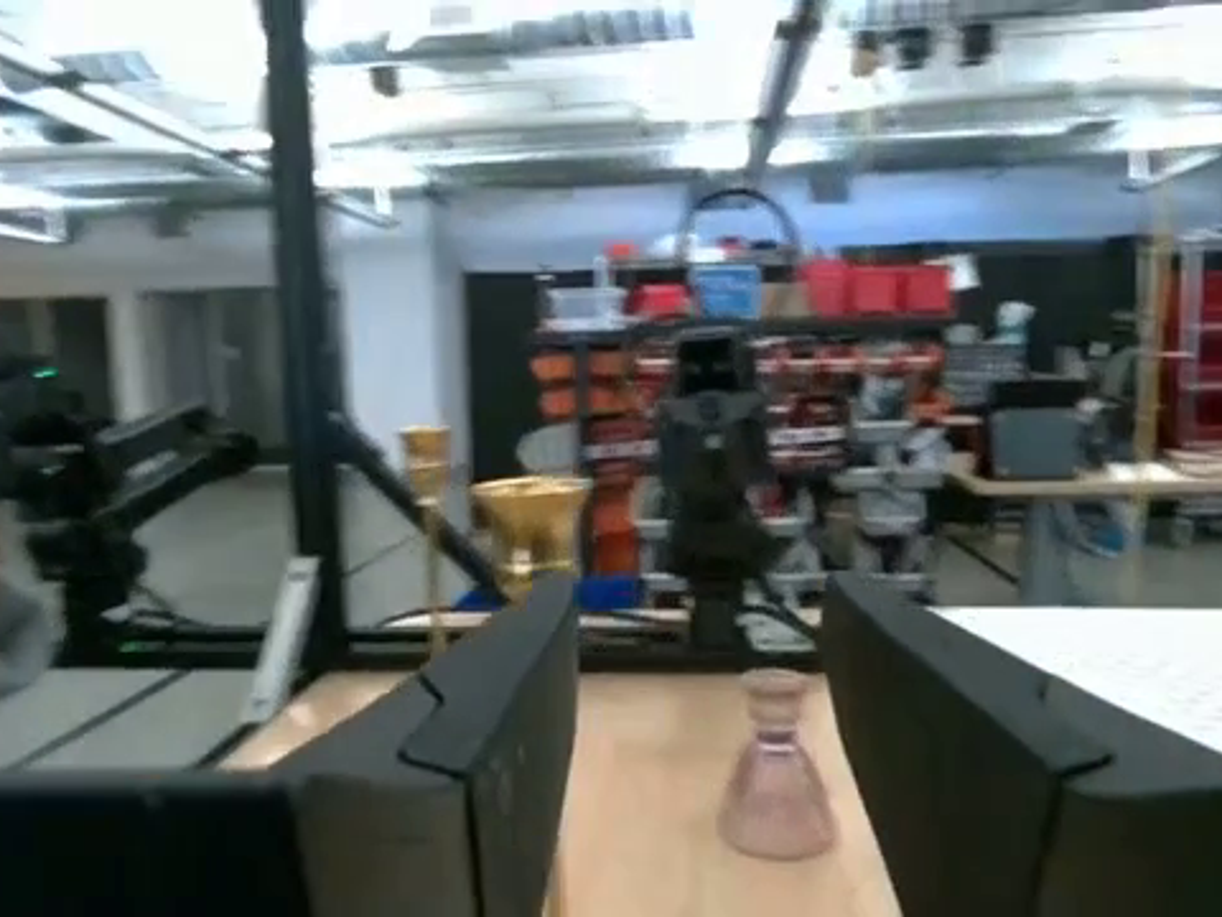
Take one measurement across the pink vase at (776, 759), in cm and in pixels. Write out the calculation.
True size ≈ 10.1 cm
Opposite edges: (776, 671), (776, 859)
Apparent size = 859 − 671 = 188 px
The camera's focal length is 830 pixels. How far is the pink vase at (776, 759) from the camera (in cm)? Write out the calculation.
Distance from the camera = focal length × true size / apparent size = 830 × 10.1 / 188 = 44.6 cm
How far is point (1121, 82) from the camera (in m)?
3.874
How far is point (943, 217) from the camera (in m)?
4.413
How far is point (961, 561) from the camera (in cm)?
409.4
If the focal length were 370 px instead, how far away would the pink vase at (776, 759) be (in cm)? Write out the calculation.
Distance from the camera = focal length × true size / apparent size = 370 × 10.1 / 188 = 19.9 cm
